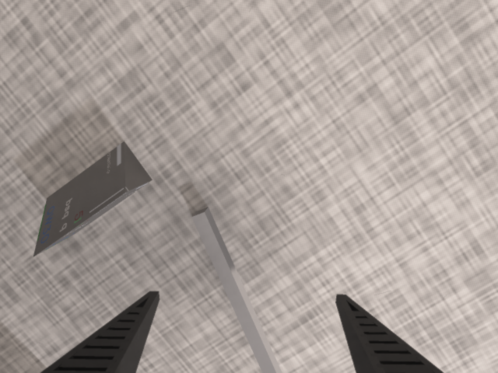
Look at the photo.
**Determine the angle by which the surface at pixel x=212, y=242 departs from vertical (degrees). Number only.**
89

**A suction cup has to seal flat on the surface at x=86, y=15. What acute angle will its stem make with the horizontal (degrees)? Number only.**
90

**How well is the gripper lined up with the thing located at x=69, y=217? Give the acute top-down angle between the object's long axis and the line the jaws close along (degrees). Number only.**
35

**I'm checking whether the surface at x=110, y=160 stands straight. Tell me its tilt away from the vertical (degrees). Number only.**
38

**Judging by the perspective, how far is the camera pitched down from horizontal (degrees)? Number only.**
78

